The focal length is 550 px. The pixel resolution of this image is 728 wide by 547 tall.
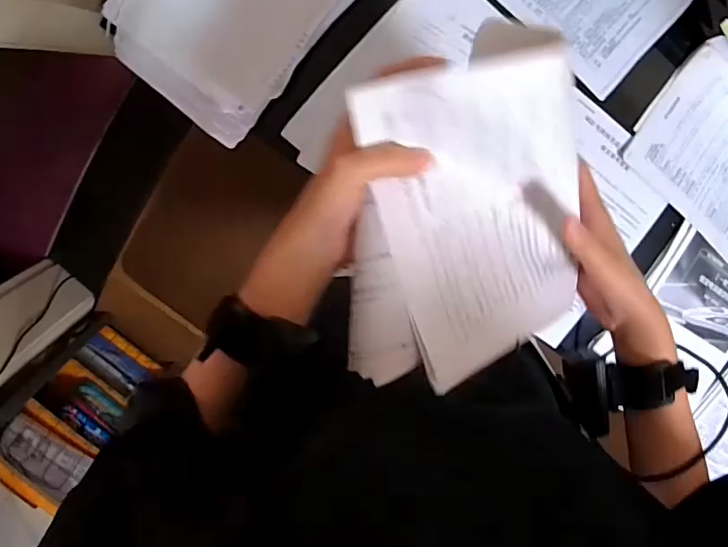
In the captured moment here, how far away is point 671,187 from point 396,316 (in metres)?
0.52

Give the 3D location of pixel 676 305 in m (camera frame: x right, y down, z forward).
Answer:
(0.445, 0.051, 0.692)

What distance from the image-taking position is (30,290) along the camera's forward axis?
134.8cm

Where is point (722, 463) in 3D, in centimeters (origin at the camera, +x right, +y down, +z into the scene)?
(63.9, 35.7, 79.3)

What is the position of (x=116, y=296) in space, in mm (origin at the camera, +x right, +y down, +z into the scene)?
(-752, 78, 1538)

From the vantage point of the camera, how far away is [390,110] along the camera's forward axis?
30.9cm

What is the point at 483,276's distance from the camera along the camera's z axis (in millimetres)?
368

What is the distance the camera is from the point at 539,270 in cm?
39.0

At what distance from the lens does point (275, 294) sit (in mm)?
363

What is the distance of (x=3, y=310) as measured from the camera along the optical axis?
122.4 cm

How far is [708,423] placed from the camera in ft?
2.50

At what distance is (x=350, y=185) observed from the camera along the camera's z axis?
1.099 ft

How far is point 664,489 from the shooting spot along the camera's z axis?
359 millimetres
